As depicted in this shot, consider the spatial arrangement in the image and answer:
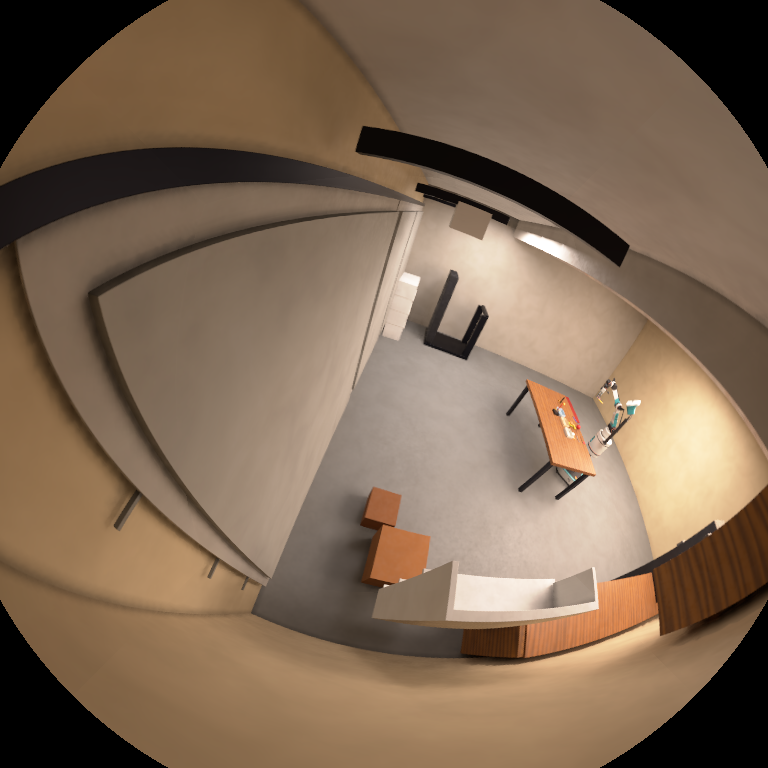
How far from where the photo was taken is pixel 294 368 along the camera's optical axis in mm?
945

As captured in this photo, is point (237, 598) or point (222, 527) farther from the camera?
point (237, 598)

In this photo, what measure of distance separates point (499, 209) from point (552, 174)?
3.962 m

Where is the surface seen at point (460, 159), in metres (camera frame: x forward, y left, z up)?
(0.580, -0.232, 0.682)

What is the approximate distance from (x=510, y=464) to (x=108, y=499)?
4142 mm

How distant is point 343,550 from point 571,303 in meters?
6.401

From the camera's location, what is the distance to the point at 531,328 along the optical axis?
5489 mm

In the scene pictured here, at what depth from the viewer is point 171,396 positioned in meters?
0.345

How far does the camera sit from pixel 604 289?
4.379 metres

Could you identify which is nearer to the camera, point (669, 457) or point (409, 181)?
point (409, 181)

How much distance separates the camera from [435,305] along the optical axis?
18.798 ft

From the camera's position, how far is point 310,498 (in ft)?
8.110

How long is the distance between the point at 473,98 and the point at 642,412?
6990mm

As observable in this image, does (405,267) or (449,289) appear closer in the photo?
(449,289)

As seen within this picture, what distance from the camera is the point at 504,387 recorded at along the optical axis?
16.543 feet

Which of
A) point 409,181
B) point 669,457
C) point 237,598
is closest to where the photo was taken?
point 237,598

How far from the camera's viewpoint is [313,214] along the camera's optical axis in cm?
67.6

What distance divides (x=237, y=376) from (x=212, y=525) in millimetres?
514

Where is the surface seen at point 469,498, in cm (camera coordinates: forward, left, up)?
(292.9, -104.6, -140.1)

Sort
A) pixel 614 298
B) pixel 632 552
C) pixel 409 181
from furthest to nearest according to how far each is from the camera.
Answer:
pixel 614 298 > pixel 632 552 > pixel 409 181

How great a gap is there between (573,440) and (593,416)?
3.560 m

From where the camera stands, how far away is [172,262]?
256 mm

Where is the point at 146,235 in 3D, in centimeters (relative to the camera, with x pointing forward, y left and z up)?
(21.5, 32.1, 20.1)
